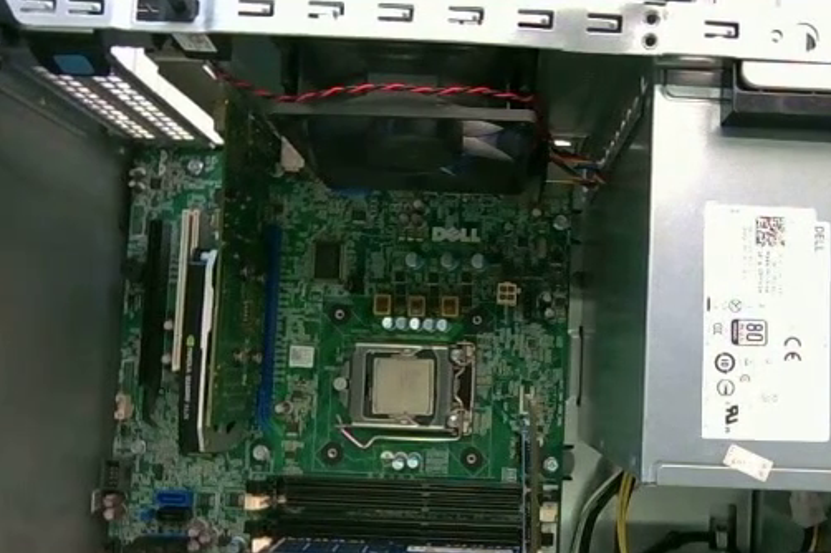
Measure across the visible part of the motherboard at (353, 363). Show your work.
Real size ≈ 24.1 cm
Opposite edges: (123, 342), (565, 384)
Size in the image = sqrt((565 - 123)^2 + (384 - 342)^2) = 444 px
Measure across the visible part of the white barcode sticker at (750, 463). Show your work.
Real size ≈ 1.6 cm
Opposite edges: (727, 453), (771, 473)
Size in the image = sqrt((771 - 727)^2 + (473 - 453)^2) = 48 px
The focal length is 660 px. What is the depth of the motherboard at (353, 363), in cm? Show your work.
Depth = focal length * real size / size in the image = 660 * 24.1 / 444 = 35.8 cm
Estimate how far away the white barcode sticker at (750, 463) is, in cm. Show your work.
Depth = focal length * real size / size in the image = 660 * 1.6 / 48 = 22.0 cm
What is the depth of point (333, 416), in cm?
35.3
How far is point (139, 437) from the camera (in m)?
0.351
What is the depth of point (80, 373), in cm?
32.7
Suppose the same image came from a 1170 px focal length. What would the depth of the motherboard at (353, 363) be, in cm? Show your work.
Depth = focal length * real size / size in the image = 1170 * 24.1 / 444 = 63.5 cm
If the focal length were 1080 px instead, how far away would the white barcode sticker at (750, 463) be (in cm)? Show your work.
Depth = focal length * real size / size in the image = 1080 * 1.6 / 48 = 36.0 cm
